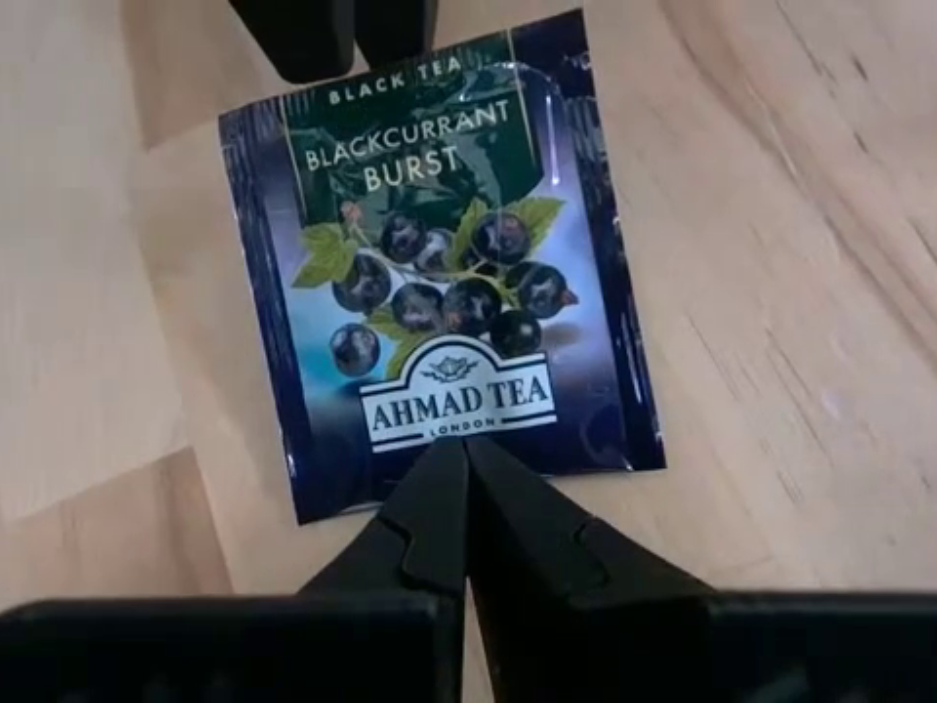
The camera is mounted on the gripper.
[INFO] the blackcurrant tea sachet at pixel (420,168) est. width: 6 cm
[INFO] the blackcurrant tea sachet at pixel (420,168) observed depth: 11 cm
